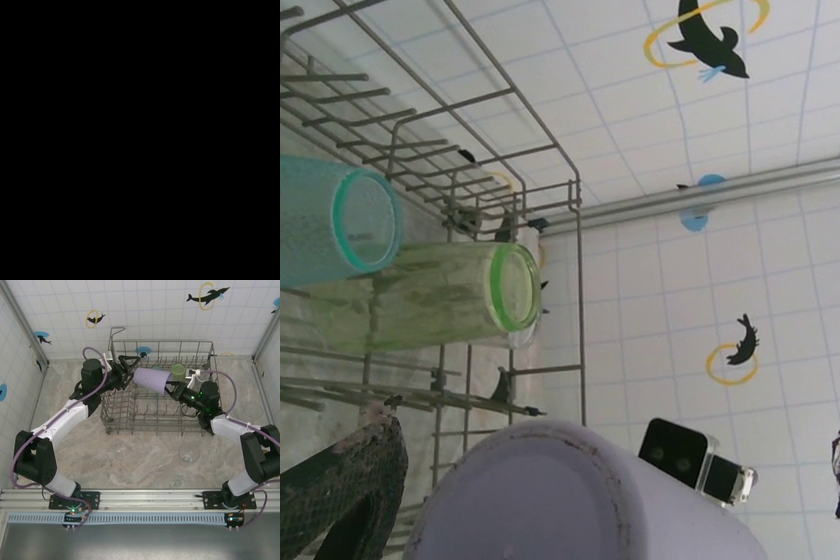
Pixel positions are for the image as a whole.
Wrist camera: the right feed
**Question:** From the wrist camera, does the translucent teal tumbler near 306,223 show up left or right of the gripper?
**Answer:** Left.

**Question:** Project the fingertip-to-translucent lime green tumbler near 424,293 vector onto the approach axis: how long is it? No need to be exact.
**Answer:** About 0.19 metres.

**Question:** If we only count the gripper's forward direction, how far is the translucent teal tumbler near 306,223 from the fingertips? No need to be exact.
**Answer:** About 0.13 metres.

